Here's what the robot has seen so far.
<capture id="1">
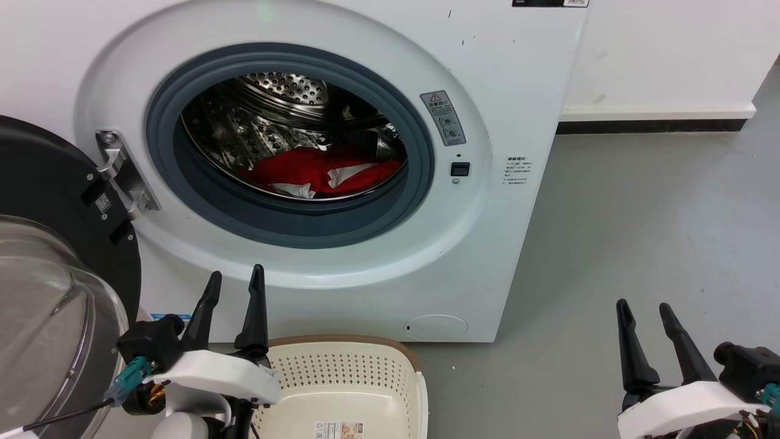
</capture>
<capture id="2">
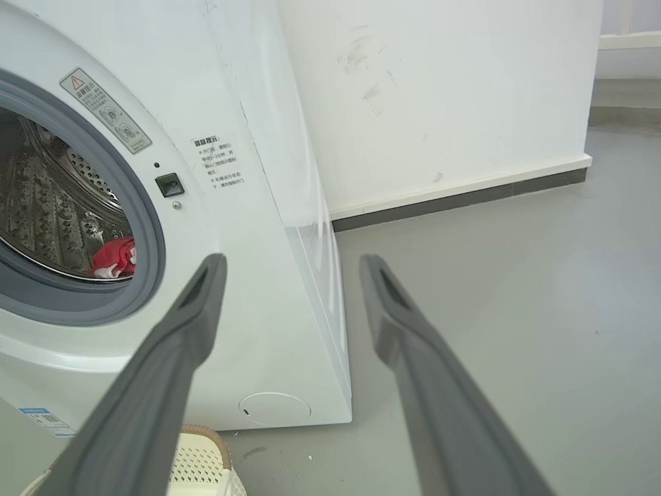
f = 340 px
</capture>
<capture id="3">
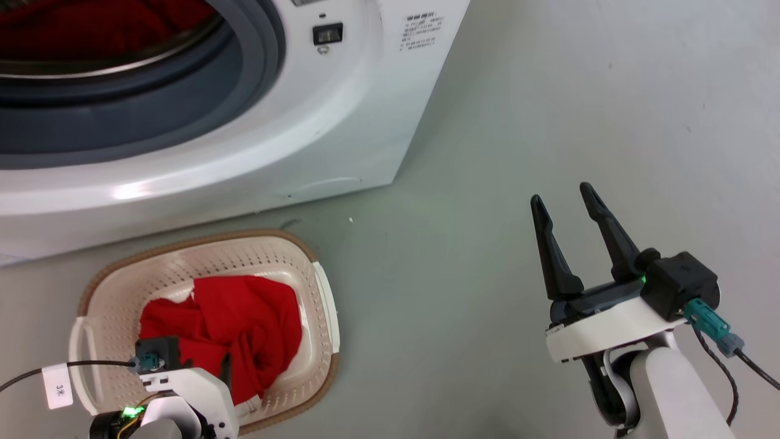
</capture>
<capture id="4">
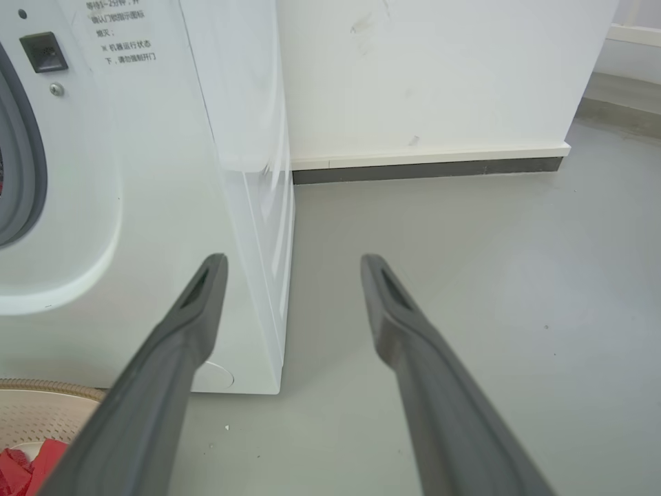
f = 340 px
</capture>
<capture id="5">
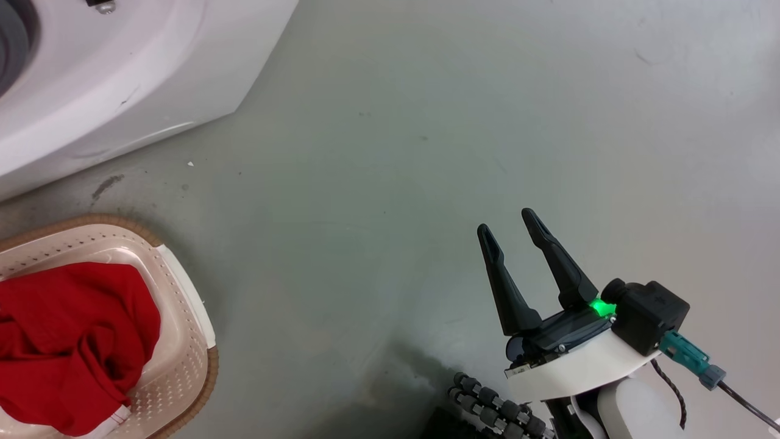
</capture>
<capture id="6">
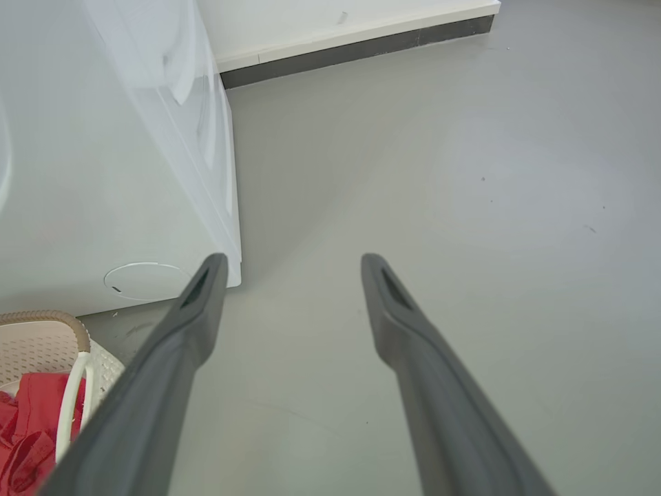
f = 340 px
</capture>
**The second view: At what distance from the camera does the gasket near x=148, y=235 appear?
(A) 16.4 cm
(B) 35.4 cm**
(B) 35.4 cm

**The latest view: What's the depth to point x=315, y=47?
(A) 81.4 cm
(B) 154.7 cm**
(A) 81.4 cm

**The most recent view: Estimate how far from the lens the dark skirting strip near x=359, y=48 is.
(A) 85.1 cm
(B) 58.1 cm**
(A) 85.1 cm

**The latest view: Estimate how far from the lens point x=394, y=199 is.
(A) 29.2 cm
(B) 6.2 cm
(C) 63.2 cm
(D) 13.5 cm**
(C) 63.2 cm

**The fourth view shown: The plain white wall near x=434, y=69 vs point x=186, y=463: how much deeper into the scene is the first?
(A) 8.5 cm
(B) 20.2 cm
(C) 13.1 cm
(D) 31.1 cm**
(D) 31.1 cm

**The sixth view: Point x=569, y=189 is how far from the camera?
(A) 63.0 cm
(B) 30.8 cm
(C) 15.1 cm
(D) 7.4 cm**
(A) 63.0 cm

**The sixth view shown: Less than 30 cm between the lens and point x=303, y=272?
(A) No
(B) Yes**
(A) No

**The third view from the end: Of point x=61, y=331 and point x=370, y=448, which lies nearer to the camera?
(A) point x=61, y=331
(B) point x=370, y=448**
(A) point x=61, y=331

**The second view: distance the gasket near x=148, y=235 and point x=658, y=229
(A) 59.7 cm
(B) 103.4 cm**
(B) 103.4 cm

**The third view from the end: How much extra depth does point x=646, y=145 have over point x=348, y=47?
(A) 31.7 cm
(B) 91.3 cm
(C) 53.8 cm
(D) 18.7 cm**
(A) 31.7 cm

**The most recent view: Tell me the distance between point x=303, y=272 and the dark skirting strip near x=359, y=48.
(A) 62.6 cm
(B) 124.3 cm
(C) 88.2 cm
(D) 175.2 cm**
(A) 62.6 cm

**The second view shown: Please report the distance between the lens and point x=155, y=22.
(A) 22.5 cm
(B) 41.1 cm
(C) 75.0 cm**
(A) 22.5 cm

